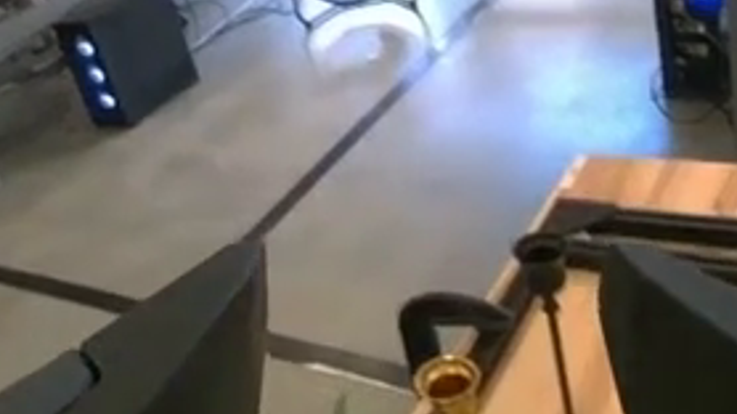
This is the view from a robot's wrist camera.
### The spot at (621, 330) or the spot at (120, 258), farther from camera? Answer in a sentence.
Comparing the spot at (120, 258) and the spot at (621, 330), the more distant object is the spot at (120, 258).

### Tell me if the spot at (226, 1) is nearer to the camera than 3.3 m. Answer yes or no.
no

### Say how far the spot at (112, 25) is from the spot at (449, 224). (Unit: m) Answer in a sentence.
The distance separating the spot at (112, 25) and the spot at (449, 224) is roughly 1.89 m.

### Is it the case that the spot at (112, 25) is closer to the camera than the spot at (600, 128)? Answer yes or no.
no

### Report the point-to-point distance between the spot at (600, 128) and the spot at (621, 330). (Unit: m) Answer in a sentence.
The vector from the spot at (600, 128) to the spot at (621, 330) has a length of 2.81 m.

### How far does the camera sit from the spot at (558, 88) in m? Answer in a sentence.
The spot at (558, 88) sits 3.11 m from the camera.

